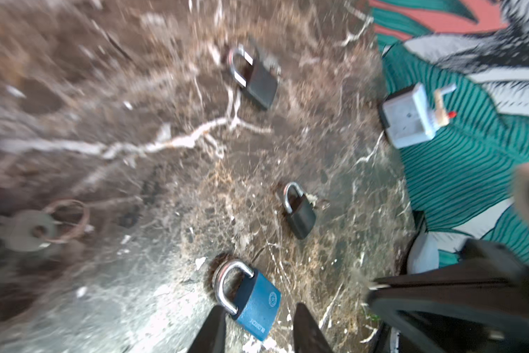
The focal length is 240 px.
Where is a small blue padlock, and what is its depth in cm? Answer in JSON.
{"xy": [254, 308], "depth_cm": 17.4}
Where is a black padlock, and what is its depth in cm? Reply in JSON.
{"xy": [301, 217], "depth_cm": 22.5}
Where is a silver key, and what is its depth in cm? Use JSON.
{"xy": [25, 230], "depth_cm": 10.5}
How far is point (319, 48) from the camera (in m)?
0.293
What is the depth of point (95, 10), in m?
0.130
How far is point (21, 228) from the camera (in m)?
0.104
